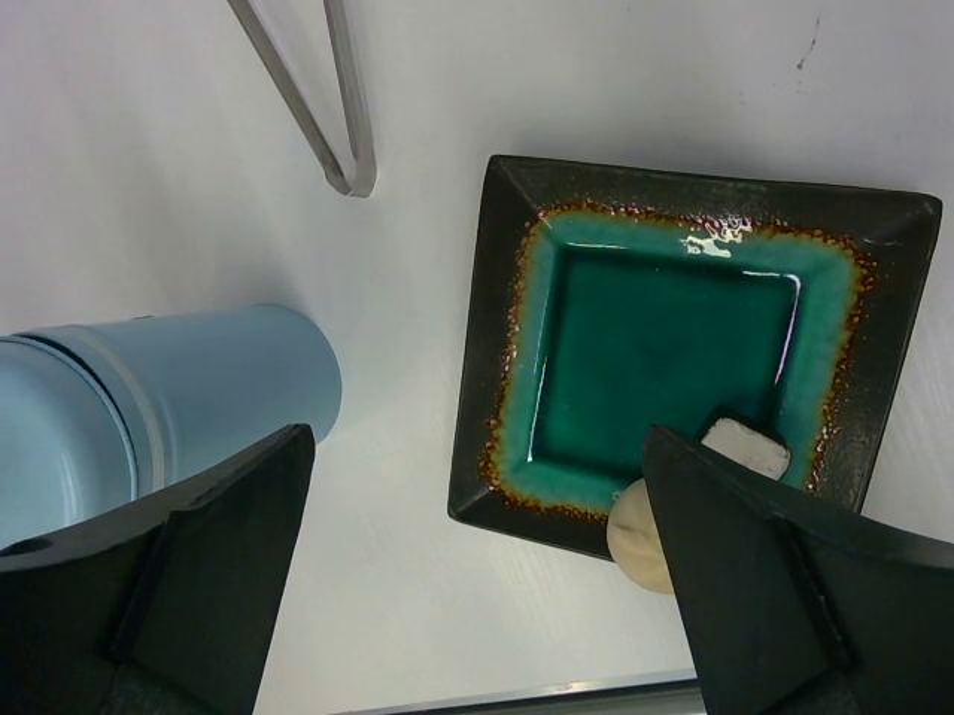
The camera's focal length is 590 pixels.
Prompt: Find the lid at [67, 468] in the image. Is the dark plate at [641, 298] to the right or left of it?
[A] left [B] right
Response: B

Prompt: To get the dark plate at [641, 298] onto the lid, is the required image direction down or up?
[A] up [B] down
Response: B

